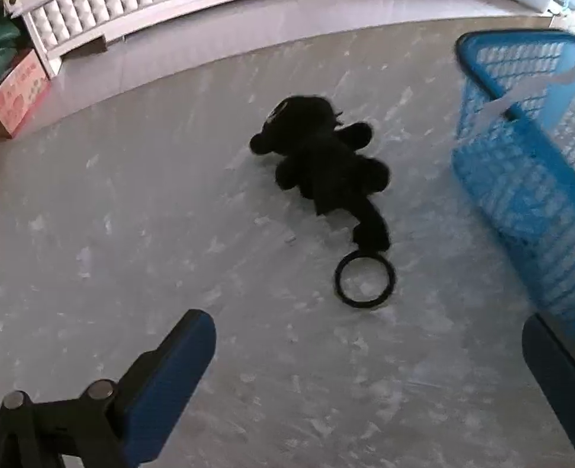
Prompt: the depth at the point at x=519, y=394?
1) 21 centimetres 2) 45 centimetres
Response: 1

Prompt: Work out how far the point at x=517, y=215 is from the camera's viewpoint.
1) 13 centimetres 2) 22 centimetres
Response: 2

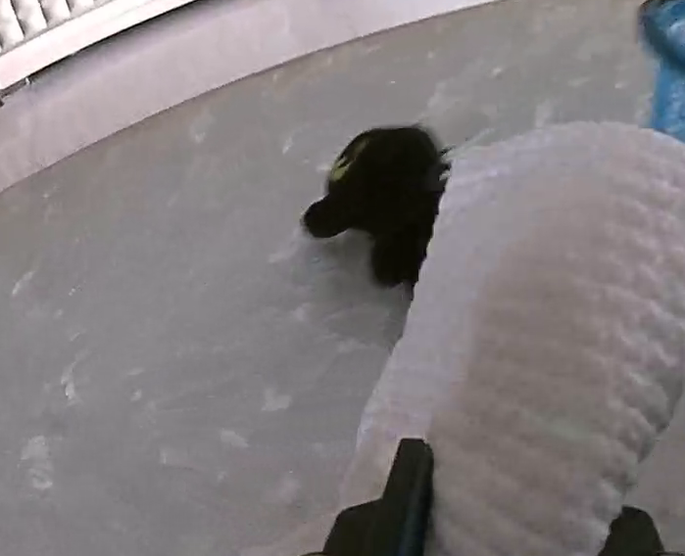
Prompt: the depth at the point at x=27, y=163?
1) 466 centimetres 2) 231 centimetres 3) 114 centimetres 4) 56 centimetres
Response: 3

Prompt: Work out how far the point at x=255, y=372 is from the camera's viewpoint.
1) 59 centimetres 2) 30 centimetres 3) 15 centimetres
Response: 2

